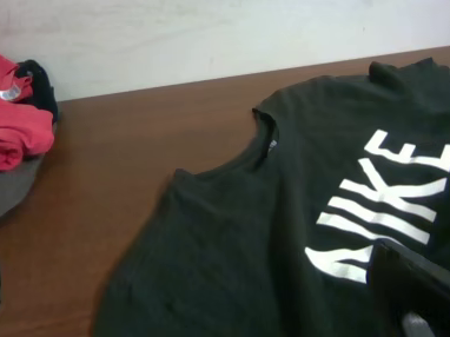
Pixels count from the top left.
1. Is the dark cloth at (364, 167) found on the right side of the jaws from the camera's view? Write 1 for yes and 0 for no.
1
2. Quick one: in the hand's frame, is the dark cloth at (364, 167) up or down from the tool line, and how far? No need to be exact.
14 cm down.
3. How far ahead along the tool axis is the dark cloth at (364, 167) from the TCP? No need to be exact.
About 27 cm.
